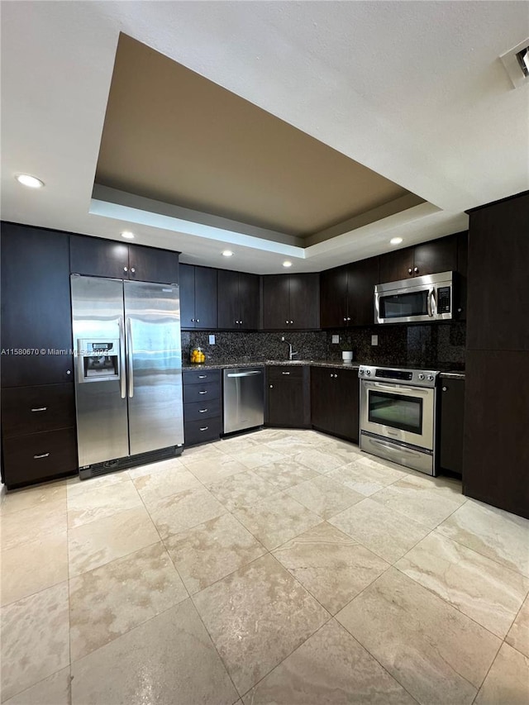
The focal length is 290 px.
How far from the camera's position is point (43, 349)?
2.52 metres

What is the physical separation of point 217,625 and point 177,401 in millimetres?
2144

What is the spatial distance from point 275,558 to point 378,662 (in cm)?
66

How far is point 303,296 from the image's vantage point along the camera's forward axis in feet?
13.9

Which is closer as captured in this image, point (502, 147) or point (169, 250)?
point (502, 147)

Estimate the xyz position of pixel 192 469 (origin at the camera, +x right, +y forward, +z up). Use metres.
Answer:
(-0.71, 2.83, -1.15)

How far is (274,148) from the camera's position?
6.27 ft

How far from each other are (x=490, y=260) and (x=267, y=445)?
2773mm

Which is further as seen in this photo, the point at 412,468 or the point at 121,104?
the point at 412,468

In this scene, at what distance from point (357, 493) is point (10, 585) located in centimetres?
227

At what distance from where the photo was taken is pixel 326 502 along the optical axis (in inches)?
87.4

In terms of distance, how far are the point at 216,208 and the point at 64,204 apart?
1.31 m

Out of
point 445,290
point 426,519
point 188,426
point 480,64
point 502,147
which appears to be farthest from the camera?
point 188,426

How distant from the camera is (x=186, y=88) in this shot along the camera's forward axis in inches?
56.6

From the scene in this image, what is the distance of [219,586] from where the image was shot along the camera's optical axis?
4.89 feet

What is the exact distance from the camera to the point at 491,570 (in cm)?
157

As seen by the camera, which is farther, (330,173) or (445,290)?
(445,290)

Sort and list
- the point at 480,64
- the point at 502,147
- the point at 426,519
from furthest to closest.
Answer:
1. the point at 426,519
2. the point at 502,147
3. the point at 480,64

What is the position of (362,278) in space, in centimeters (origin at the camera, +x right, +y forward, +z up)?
(122, 359, 93)

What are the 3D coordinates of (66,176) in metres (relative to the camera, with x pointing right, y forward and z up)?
(-1.16, 1.69, 1.04)

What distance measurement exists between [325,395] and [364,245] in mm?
1863

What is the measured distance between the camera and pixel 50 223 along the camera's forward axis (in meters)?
2.39

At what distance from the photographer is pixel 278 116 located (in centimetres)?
127
